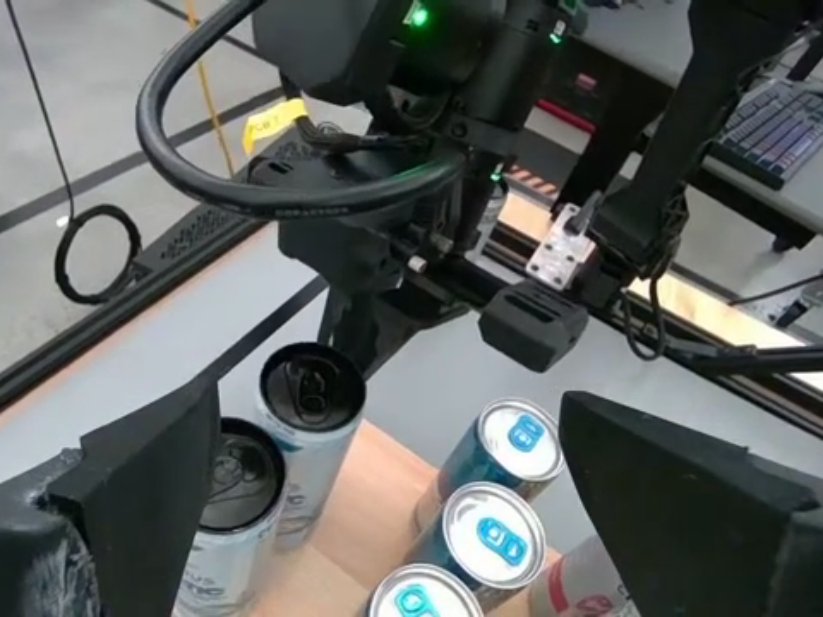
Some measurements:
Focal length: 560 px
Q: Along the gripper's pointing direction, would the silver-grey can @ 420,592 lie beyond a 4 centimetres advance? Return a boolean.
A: True
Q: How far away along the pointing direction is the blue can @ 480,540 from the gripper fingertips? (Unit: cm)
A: 11.9 centimetres.
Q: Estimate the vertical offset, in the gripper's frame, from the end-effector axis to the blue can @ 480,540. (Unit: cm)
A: 14.0 centimetres down.
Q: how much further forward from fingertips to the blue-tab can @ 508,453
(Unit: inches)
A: 6.4 inches.
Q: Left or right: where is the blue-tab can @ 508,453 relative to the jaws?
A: Right.
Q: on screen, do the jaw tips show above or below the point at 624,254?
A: Below.
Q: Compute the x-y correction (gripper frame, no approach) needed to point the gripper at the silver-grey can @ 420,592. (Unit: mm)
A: 28 millimetres right / 149 millimetres down.
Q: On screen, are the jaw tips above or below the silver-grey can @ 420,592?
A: Above.
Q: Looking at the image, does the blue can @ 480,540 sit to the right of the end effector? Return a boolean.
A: True
